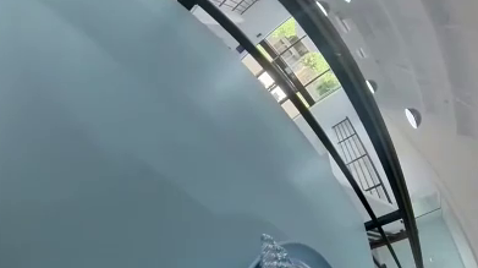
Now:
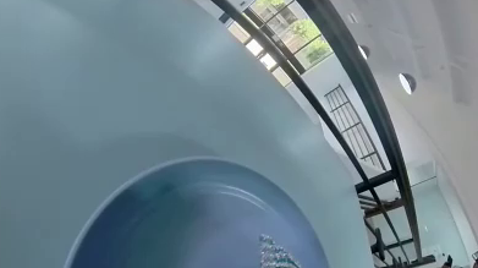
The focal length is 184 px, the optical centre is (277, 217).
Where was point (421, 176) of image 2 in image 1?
[425, 208]
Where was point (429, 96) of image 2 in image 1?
[434, 129]
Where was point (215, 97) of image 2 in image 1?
[262, 164]
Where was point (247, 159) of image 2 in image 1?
[288, 222]
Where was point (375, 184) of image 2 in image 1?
[383, 222]
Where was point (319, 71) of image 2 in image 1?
[328, 104]
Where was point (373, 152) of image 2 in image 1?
[378, 184]
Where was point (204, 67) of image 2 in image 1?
[251, 132]
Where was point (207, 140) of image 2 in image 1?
[262, 210]
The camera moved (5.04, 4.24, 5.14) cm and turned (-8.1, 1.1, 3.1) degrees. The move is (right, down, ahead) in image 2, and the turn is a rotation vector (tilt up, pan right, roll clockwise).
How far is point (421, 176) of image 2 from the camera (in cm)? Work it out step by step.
In image 1: (425, 208)
Lens distortion: too large to triangulate
Depth ~ 459.0 cm
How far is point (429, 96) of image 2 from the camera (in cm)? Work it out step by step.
In image 1: (434, 129)
Lens distortion: too large to triangulate
Depth ~ 353.3 cm
